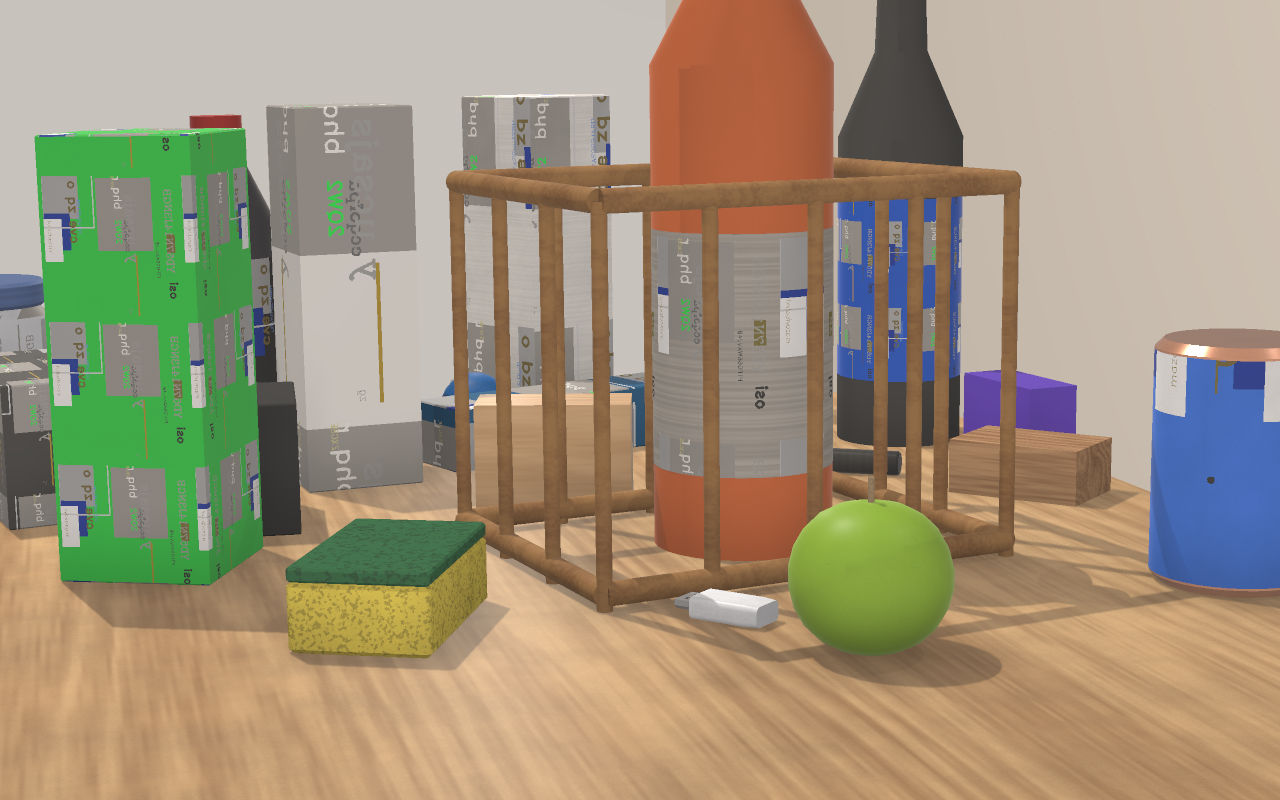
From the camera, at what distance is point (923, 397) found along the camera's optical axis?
1.263m

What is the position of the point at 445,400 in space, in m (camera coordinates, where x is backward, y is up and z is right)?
(-1.230, 0.000, -0.115)

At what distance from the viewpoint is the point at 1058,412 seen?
46.66 inches

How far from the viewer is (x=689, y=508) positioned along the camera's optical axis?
99.3 cm

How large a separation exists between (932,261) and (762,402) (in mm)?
311

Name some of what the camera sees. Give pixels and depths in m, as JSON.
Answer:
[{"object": "plug", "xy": [729, 608], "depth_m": 0.874}, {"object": "box", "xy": [347, 289], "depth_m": 1.144}]

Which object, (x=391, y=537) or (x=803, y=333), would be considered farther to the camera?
(x=803, y=333)

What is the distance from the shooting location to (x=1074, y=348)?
5.640 metres

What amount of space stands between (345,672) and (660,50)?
0.340 meters

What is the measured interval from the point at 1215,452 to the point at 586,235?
0.520 metres

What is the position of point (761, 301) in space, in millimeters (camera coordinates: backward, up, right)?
(-968, 46, 56)

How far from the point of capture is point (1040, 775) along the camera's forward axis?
692mm

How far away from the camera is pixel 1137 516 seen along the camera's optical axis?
1.071 metres

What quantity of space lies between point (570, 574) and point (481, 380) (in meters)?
0.382

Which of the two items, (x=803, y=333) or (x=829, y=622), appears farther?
(x=803, y=333)

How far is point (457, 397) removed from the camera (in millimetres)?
1036

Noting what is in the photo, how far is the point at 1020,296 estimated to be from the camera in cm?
577.2
